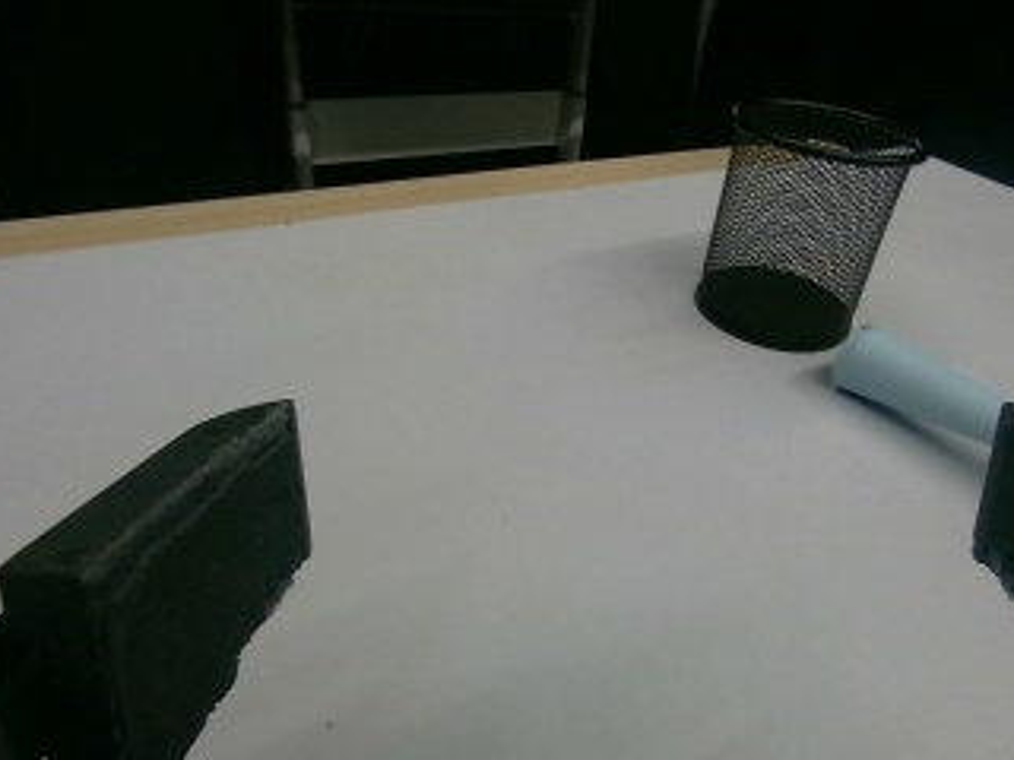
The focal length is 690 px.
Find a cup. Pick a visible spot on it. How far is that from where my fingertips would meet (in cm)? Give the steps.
Where the fingertips would meet: at (638, 425), depth ≈ 11.4 cm
Cup: at (825, 159), depth ≈ 28.3 cm
Forward = object depth - fingertip depth = 28.3 - 11.4 = 16.9 cm
Right of the fingertips ≈ 9.2 cm
Down from the fingertips ≈ -9.8 cm
Distance = √(forward² + right² + down²) = √(16.9² + 9.2² + (-9.8)²) = 21.6 cm
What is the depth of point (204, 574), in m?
0.06
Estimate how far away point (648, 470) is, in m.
0.26
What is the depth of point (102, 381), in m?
0.27
